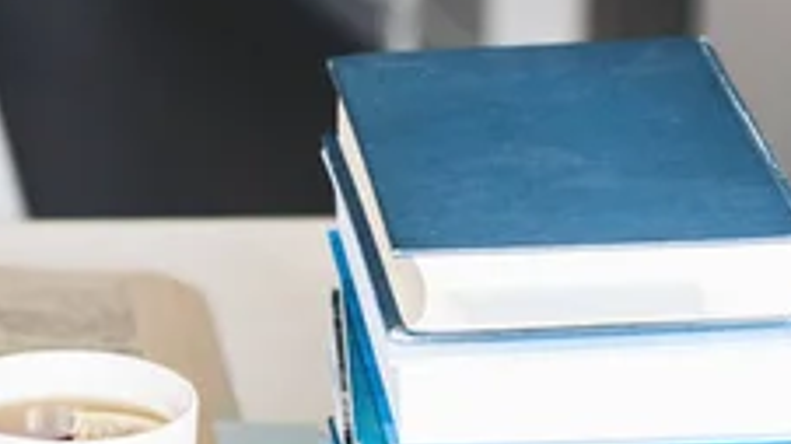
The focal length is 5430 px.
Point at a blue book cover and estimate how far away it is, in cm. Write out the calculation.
Position in the image: (565, 148)
Edges: (348, 124), (782, 173)
Apparent size = sqrt((782 - 348)**2 + (173 - 124)**2) = 437 px
Actual size ~ 14.4 cm
Depth = focal length * actual size / apparent size = 5430 * 14.4 / 437 = 178.9 cm
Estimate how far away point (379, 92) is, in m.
1.846
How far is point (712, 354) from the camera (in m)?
1.714
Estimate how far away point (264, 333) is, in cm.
212.7
